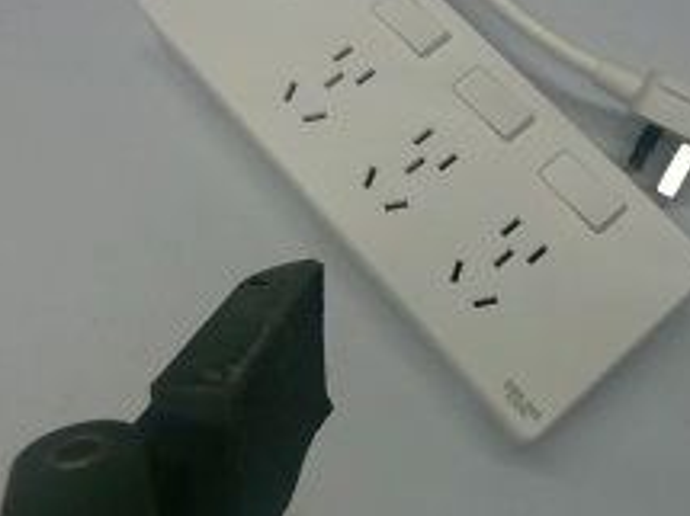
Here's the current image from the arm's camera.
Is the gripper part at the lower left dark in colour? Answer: Yes, the gripper part at the lower left is dark.
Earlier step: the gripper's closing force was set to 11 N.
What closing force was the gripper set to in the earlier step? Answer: 11 N
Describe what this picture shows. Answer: A white power strip with sockets and switches lies on a pale grey surface, with a white plug and cable at the upper right and a dark gripper part at the lower left.
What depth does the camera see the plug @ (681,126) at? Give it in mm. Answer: 217
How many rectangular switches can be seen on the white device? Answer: Three rectangular switches can be seen.
